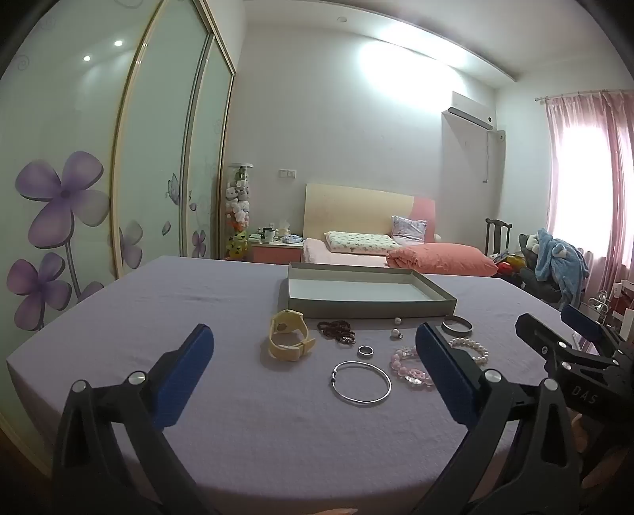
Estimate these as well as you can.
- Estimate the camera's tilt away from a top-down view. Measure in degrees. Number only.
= 75
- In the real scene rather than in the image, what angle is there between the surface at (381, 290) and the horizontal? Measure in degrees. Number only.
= 1
